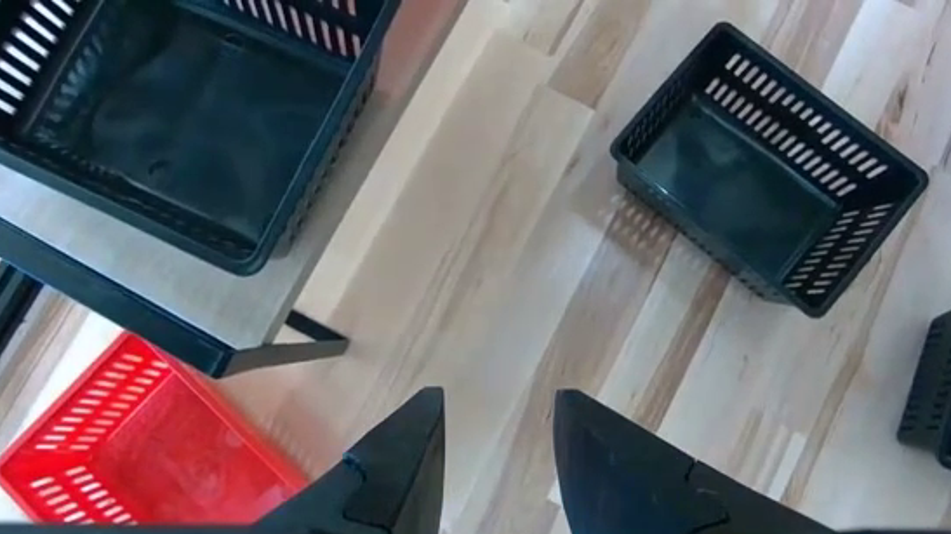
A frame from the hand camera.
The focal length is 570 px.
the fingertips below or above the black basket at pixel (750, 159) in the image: below
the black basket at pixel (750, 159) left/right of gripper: right
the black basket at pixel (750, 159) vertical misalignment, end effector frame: up 27mm
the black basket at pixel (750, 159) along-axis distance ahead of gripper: 304mm
